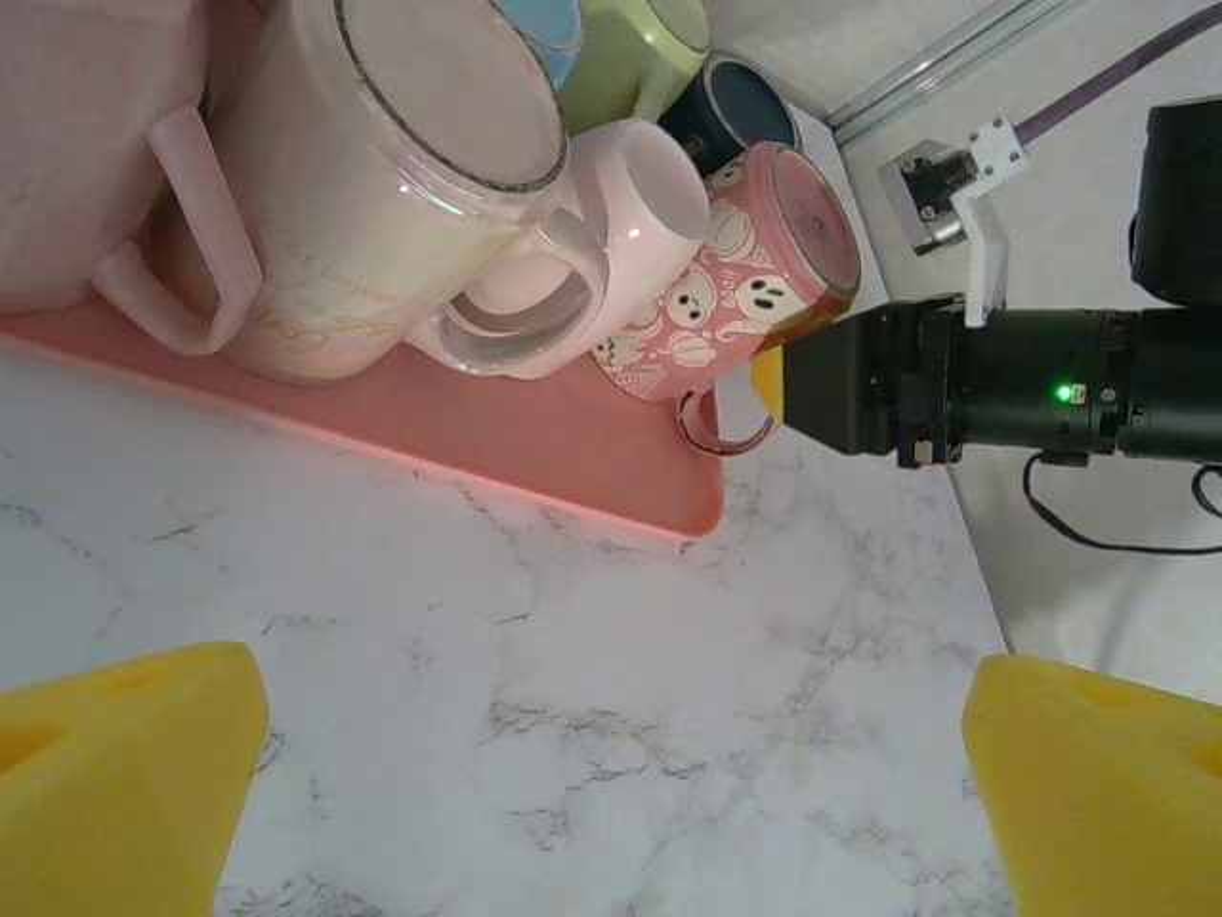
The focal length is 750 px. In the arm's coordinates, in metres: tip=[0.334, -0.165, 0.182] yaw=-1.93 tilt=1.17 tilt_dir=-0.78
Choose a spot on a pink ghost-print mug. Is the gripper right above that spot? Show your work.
Pink ghost-print mug: at (755, 258)
Spot straight below the gripper: (183, 763)
Gap right in the image ≈ 0.141 m
Gap up in the image ≈ 0.204 m
Image right, in the arm's axes = (cos(yaw), sin(yaw)) = (cos(-1.93), sin(-1.93)) = (-0.352, -0.936)
Image up, in the arm's axes = (-sin(yaw), cos(yaw)) = (0.936, -0.352)
Move = gap right × image right + gap up × image up = 0.141 × (-0.352, -0.936) + 0.204 × (0.936, -0.352) = (0.141, -0.204) m
Target = tip + move = (0.334, -0.165) + (0.141, -0.204) = (0.475, -0.369) m
Distance to move = √(0.141² + (-0.204)²) = 0.248 m
Lined up (within 0.02 m)? 0.248 ≥ 0.02, so no
